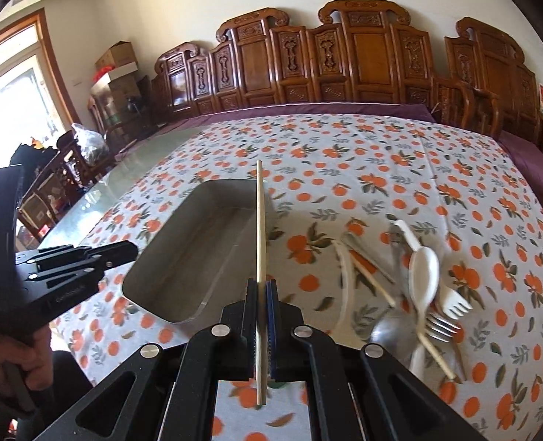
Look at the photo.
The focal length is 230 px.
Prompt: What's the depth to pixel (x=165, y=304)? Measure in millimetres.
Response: That's 244 mm.

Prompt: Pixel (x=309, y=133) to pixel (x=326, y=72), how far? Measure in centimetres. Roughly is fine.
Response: The distance is about 85 cm.

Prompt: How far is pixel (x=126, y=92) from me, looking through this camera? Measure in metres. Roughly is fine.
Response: Close to 1.47 m.

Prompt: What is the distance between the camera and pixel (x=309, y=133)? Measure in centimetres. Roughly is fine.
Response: Maybe 53 cm.

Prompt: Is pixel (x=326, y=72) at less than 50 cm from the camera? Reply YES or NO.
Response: NO

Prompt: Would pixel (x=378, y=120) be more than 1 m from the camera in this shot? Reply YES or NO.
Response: NO

